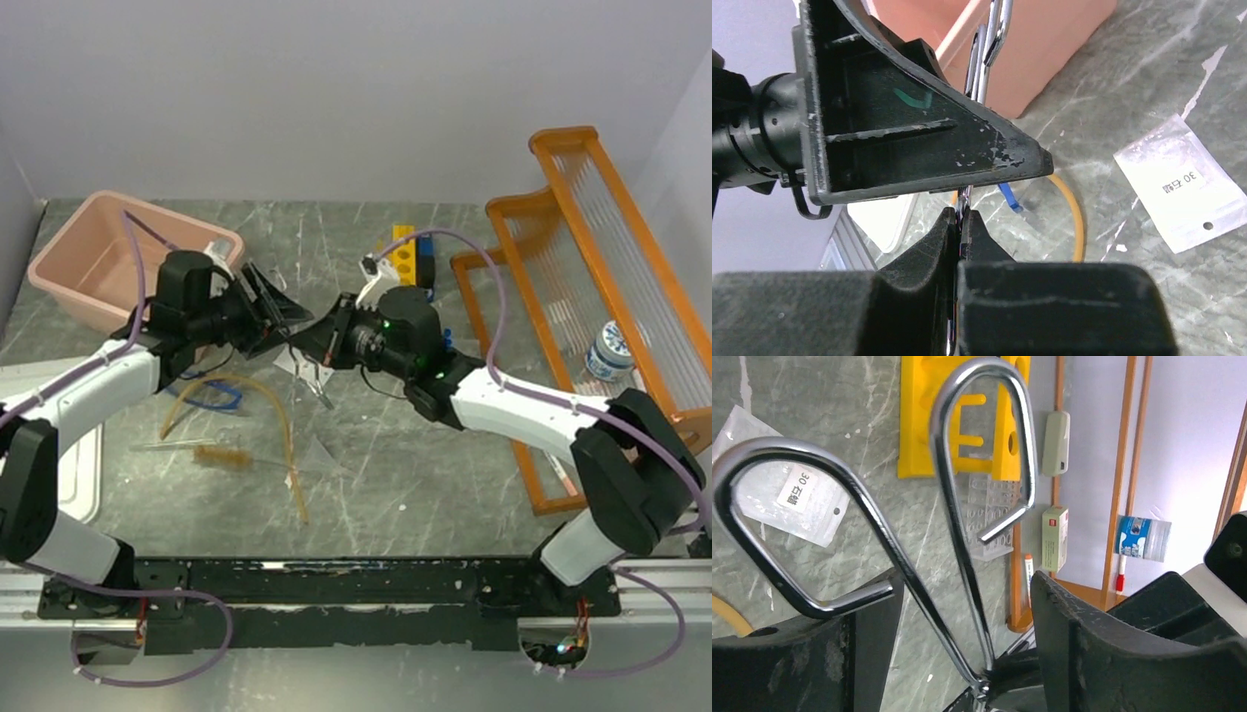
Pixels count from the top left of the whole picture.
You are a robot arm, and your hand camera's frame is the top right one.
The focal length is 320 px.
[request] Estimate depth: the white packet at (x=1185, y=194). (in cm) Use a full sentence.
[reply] Looking through the camera, the white packet at (x=1185, y=194) is about 23.9 cm away.
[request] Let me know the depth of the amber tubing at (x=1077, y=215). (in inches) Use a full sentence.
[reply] The distance from the camera to the amber tubing at (x=1077, y=215) is 11.6 in.
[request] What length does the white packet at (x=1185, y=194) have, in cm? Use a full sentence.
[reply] The actual length of the white packet at (x=1185, y=194) is close to 9.5 cm.
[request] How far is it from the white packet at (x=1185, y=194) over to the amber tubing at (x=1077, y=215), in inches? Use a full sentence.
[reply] From the white packet at (x=1185, y=194) to the amber tubing at (x=1077, y=215) it is 3.4 in.
